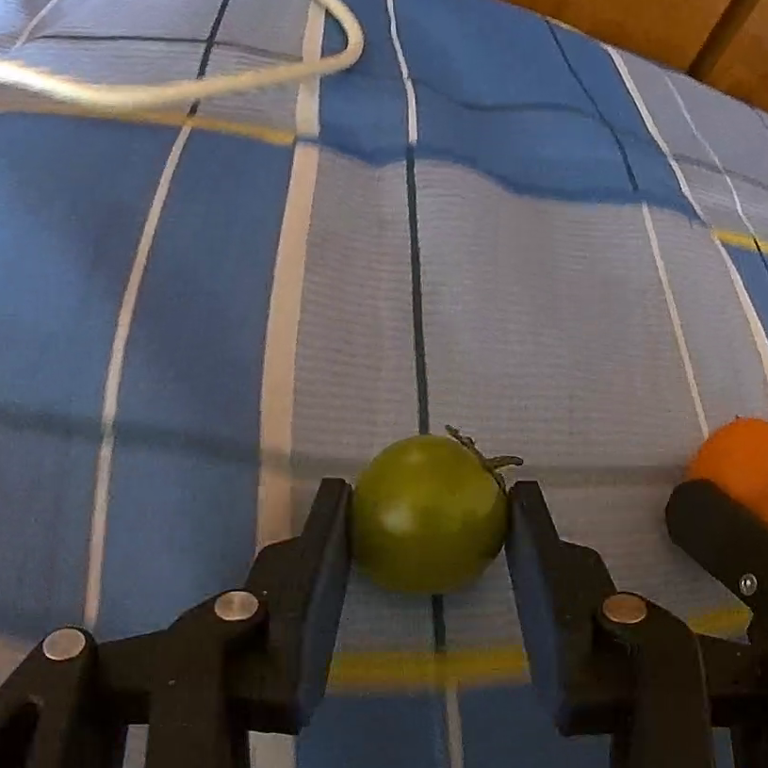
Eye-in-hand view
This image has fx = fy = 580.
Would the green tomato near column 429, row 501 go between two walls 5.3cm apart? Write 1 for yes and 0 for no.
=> 1
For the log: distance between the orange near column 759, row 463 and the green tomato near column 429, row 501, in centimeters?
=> 9cm
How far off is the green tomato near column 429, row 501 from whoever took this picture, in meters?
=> 0.10m
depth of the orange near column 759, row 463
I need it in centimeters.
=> 13cm
